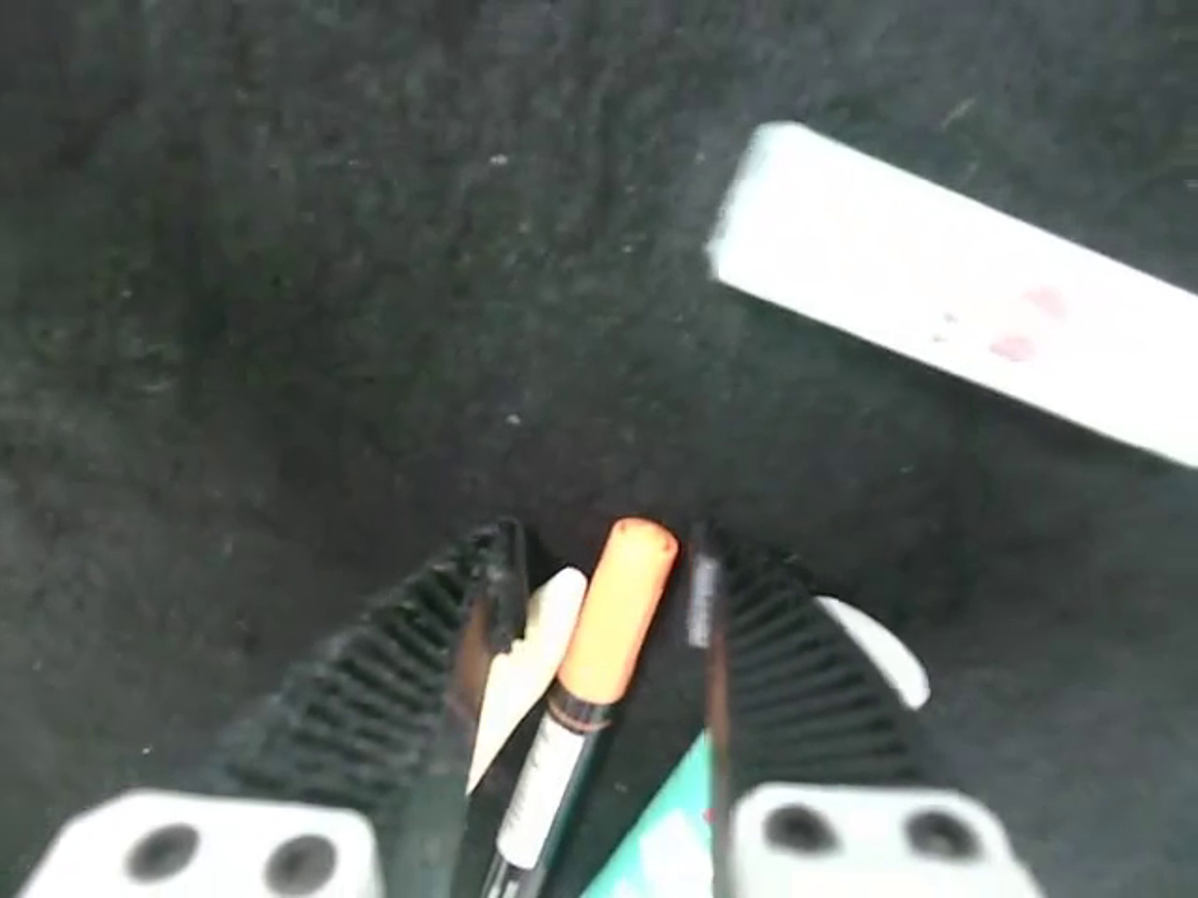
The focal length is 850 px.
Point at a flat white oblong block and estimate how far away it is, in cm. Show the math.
Pixel: (955, 292)
Edges: (945, 371), (1007, 216)
Size in the image = sqrt((1007 - 945)^2 + (371 - 216)^2) = 167 px
Actual size: about 1.9 cm
Distance from the camera = focal length * actual size / size in the image = 850 * 1.9 / 167 = 9.7 cm
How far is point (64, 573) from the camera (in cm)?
13.7
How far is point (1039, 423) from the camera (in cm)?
11.9
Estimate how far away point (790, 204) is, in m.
0.10
